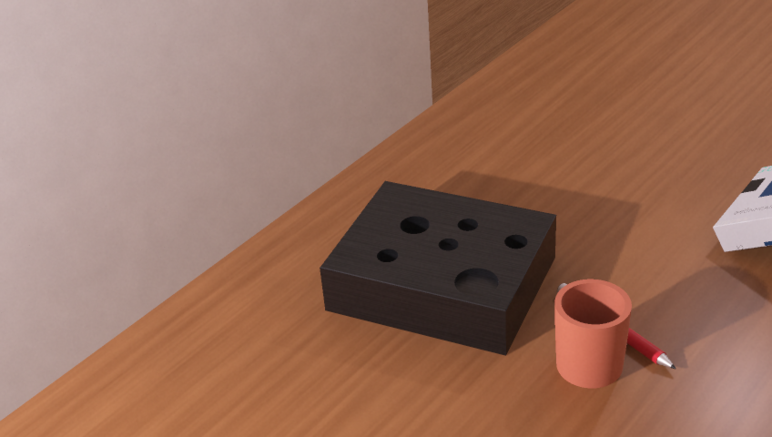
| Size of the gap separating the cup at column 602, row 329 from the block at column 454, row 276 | 1.1 in |
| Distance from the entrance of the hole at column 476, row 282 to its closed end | 0.2 in |
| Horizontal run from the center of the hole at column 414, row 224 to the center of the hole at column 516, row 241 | 2.8 in |
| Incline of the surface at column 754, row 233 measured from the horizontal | 90 deg |
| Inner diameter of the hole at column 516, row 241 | 0.6 in |
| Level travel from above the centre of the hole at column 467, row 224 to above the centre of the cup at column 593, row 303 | 4.8 in |
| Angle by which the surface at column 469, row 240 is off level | 0 deg |
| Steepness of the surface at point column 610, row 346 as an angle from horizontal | 88 deg |
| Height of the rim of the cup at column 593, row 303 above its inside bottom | 1.7 in |
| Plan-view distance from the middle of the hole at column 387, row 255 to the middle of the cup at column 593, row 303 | 5.6 in |
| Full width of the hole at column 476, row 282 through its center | 1.1 in |
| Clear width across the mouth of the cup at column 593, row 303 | 1.5 in |
